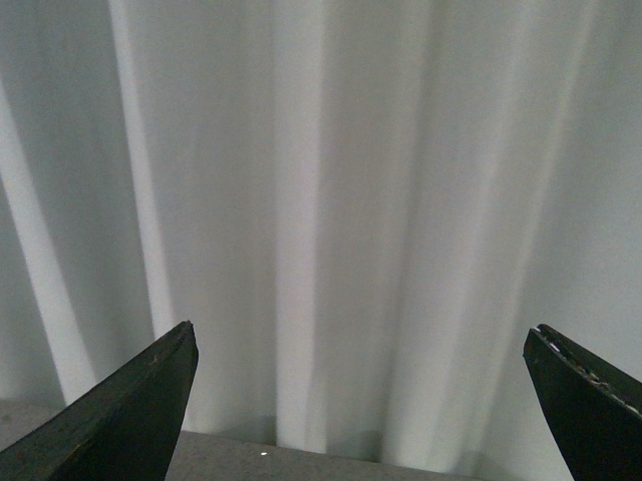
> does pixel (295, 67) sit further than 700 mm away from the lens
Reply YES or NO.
NO
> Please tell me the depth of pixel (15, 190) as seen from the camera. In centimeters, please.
roughly 39.6 cm
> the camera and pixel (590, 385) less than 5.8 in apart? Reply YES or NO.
YES
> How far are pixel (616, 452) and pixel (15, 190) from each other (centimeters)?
roughly 49.3 cm
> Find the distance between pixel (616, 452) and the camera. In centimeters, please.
roughly 7.1 cm
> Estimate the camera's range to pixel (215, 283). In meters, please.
roughly 0.433 m
